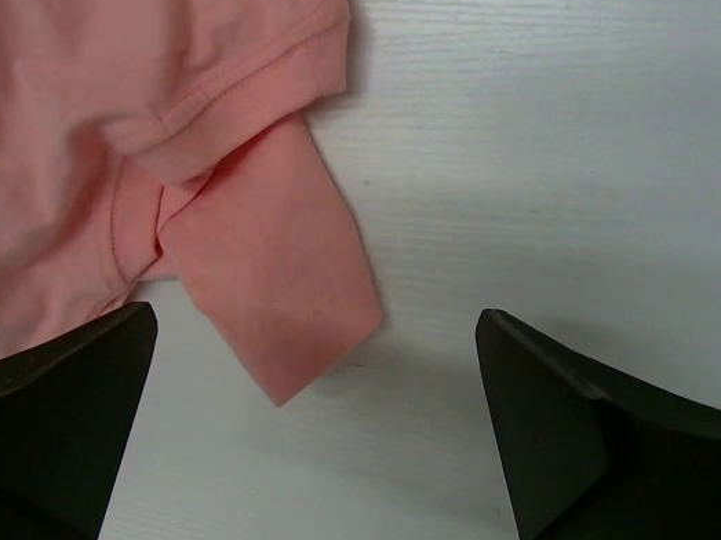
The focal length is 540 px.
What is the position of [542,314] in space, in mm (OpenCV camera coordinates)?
(71, 18, 216)

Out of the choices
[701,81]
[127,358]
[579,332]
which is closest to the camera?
[127,358]

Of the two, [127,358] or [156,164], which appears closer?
[127,358]

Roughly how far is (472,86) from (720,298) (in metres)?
0.118

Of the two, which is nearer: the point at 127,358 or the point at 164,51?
the point at 127,358

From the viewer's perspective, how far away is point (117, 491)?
11.97 inches

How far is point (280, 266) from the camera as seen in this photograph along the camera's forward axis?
22.6 centimetres

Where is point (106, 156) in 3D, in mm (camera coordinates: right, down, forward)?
(-111, -50, 230)

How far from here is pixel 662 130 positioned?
190mm

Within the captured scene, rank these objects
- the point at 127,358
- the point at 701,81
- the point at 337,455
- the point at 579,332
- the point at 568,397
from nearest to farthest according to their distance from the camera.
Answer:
the point at 568,397 → the point at 127,358 → the point at 701,81 → the point at 579,332 → the point at 337,455

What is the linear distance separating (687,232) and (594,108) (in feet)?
0.181

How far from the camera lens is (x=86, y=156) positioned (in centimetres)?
22.4

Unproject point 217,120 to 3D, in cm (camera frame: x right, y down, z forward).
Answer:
(-5.6, -5.9, 20.8)

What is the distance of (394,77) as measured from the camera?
211 millimetres

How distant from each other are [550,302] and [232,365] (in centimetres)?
14.9

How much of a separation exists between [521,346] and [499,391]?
2.1 cm

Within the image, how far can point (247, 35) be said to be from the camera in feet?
0.653

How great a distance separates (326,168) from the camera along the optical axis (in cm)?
22.7

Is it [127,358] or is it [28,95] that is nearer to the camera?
[127,358]

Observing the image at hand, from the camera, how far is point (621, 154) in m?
0.196

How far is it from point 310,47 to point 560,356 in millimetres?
146

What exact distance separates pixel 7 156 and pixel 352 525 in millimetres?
232

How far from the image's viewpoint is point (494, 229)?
213 millimetres
